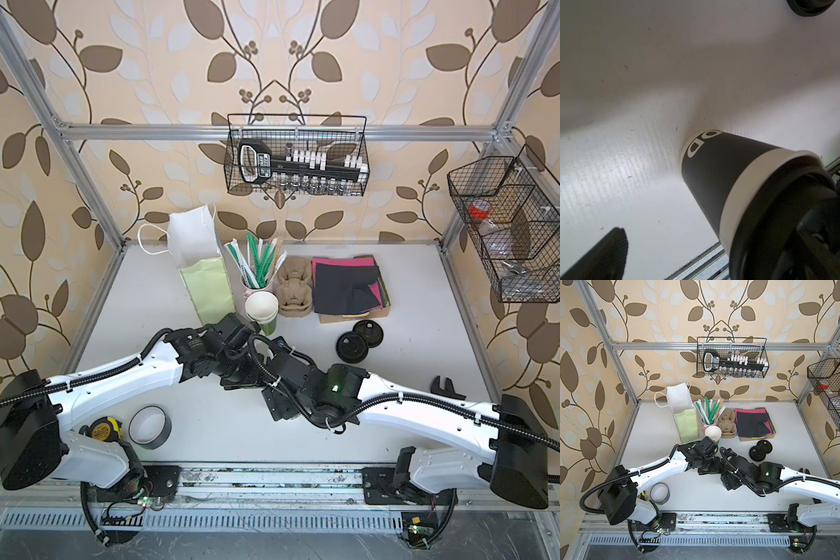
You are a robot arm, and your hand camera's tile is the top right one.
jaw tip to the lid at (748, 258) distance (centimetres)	2.4
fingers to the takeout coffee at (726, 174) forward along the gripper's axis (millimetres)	42
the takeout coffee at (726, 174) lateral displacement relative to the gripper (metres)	right 0.012
